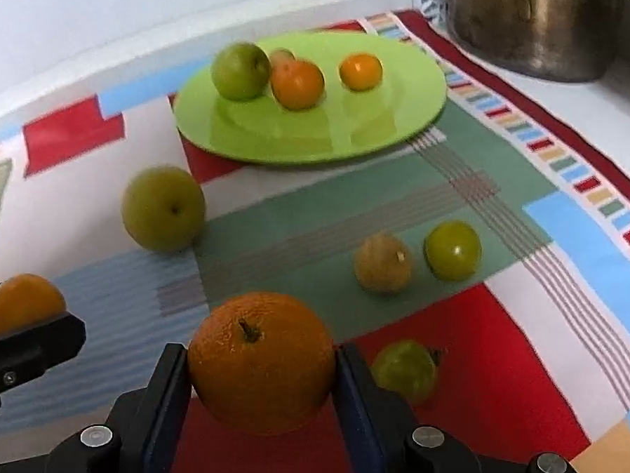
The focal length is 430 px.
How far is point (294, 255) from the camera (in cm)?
23.2
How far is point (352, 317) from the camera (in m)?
0.20
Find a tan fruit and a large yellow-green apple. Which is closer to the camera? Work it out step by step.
Tan fruit: at (384, 263), depth ≈ 19.1 cm
Large yellow-green apple: at (163, 208), depth ≈ 22.3 cm
Depths: 19.1 < 22.3
Answer: tan fruit
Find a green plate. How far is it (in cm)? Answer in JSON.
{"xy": [394, 134], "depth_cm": 26.6}
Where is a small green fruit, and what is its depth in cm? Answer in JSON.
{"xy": [405, 372], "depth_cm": 15.2}
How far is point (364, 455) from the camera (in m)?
0.08
